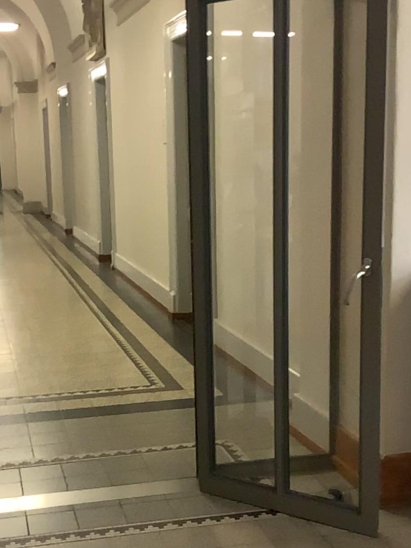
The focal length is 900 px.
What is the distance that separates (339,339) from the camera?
3506 mm

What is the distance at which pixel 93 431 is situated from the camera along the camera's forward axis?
4707 mm

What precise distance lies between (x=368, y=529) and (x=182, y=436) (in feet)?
4.64

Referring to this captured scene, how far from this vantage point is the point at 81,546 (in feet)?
11.0

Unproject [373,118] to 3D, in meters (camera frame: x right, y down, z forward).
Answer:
(0.59, -0.55, 3.26)

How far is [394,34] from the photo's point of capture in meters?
3.38

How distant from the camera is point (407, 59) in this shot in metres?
3.53

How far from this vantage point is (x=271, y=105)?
3948 millimetres

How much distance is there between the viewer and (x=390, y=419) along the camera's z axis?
3.79 meters

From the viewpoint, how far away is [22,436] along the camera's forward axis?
183 inches

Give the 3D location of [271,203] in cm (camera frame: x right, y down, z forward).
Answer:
(28, -30, 389)

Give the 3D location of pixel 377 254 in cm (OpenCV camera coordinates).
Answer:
(62, -7, 332)

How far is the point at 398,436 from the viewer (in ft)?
12.5
